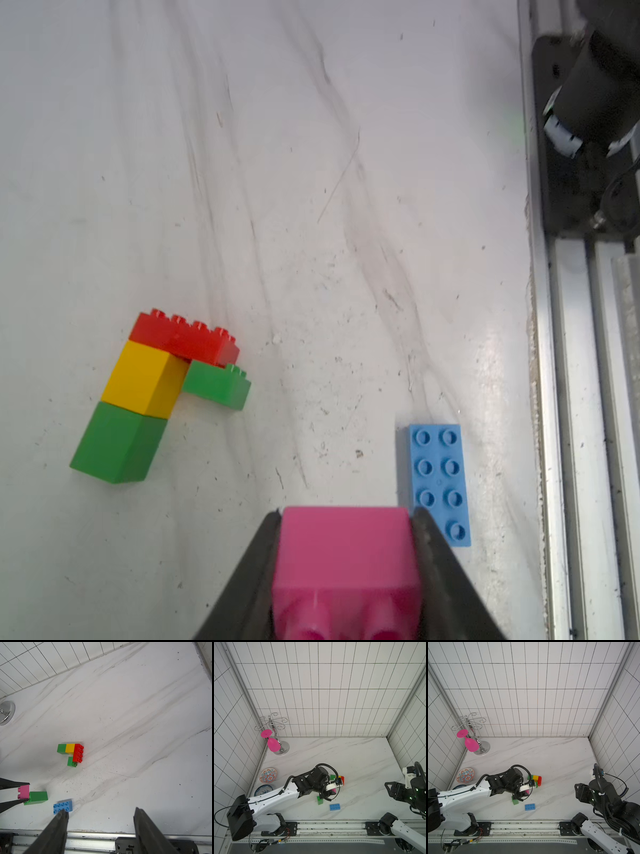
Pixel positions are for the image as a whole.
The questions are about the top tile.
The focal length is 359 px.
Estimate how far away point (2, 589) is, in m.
0.221
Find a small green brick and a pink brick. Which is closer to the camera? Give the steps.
Small green brick: pixel (216, 385), depth ~ 22.3 cm
Pink brick: pixel (348, 553), depth ~ 7.4 cm
Comparison: 7.4 < 22.3
Answer: pink brick
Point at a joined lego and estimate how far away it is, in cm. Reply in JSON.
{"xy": [158, 381], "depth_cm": 22.4}
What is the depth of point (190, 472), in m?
0.237
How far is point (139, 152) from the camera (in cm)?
31.9
